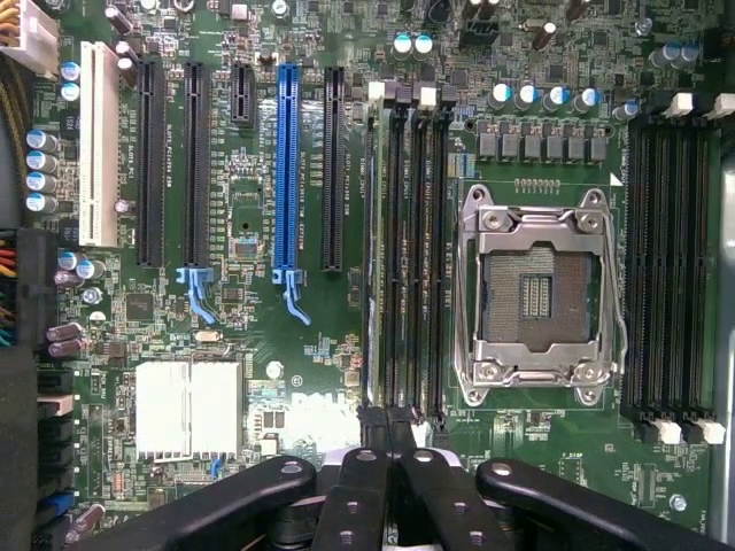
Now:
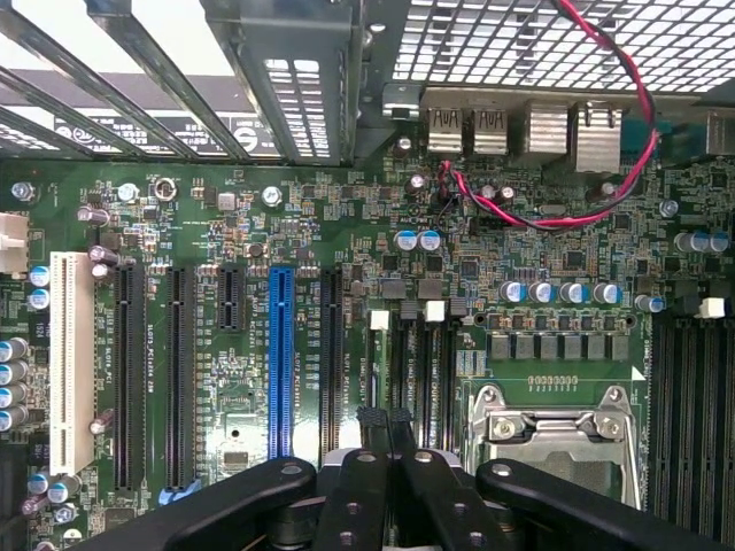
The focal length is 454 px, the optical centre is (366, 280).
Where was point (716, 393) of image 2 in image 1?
[687, 196]
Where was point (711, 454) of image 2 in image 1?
[683, 253]
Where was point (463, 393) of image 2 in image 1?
[454, 192]
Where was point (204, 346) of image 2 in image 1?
[218, 144]
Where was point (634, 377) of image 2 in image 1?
[612, 182]
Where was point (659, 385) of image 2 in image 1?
[635, 188]
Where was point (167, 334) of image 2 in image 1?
[184, 132]
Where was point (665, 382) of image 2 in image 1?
[640, 184]
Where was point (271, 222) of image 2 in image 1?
[280, 33]
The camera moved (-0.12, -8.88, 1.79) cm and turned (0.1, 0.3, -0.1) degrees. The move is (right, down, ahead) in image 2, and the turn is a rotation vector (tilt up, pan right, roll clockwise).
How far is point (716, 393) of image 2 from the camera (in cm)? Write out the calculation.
Match in image 1: (687, 196)
Lens distortion: small
With the camera's turn undone = (687, 196) rotated by (-0.1, -0.3, 0.1) degrees = (683, 198)
Shift in y = 198 - 393 = -195 px
Pixels from centre = 198 - 280 = -82 px
Depth = (focal length × move down - pixels from centre × move ahead) / shift = (454 × (-8.88) - (-82) × 1.79) / (-195) = (-4031.52 - (-146.78)) / (-195) = -3884.74 / (-195) = 19.9 cm
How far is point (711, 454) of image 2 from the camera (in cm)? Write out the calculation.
Match in image 1: (683, 253)
Lens distortion: small
With the camera's turn undone = (683, 253) rotated by (-0.1, -0.3, 0.1) degrees = (679, 254)
Shift in y = 254 - 454 = -200 px
Pixels from centre = 254 - 280 = -26 px
Depth = (focal length × move down - pixels from centre × move ahead) / shift = (454 × (-8.88) - (-26) × 1.79) / (-200) = (-4031.52 - (-46.54)) / (-200) = -3984.98 / (-200) = 19.9 cm
